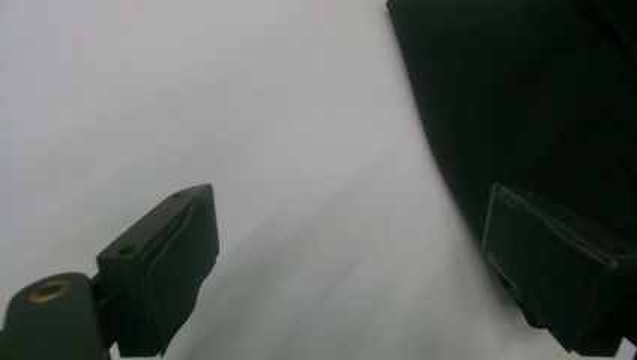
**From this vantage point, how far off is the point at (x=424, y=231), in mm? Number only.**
149

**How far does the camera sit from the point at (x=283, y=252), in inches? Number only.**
5.3

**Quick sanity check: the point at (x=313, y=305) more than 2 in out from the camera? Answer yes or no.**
Yes.

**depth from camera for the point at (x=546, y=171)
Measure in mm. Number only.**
166

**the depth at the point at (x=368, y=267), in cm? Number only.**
13.7

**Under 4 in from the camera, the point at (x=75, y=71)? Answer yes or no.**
No.

